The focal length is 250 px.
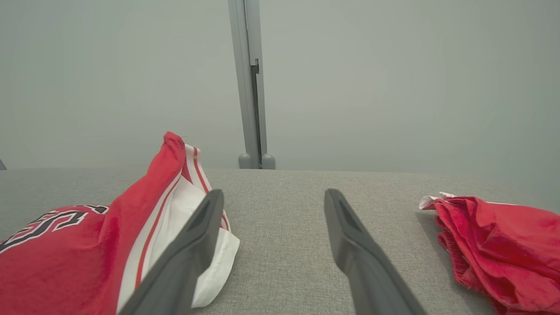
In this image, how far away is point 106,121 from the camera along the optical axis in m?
0.753

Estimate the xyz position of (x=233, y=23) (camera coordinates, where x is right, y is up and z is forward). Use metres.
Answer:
(-0.114, 0.321, 0.610)

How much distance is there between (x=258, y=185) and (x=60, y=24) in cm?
72.7

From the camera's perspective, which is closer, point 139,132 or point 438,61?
point 438,61

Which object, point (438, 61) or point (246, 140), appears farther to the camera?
point (246, 140)

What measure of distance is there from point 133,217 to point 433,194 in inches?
14.47

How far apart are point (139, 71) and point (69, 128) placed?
34.5 centimetres

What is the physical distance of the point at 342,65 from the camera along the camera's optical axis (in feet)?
2.046

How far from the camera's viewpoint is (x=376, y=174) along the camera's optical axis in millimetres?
410

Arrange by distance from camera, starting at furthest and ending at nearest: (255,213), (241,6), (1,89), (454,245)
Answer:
1. (1,89)
2. (241,6)
3. (255,213)
4. (454,245)

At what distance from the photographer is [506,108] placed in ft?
2.060

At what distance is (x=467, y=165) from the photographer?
0.704 m

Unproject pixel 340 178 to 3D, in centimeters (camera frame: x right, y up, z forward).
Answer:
(9.4, -3.4, 39.7)

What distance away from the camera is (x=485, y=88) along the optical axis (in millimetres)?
613

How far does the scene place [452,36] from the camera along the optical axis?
0.574m

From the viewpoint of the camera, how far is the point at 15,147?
824 millimetres

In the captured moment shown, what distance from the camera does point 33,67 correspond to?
0.691 metres

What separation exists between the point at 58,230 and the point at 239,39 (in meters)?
0.574

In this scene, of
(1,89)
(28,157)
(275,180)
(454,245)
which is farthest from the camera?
(28,157)

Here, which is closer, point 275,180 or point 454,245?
point 454,245

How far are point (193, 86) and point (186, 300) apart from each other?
69.6 centimetres

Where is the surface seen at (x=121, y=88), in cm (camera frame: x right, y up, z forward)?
(-45.6, 20.0, 70.2)

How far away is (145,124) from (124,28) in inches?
10.11
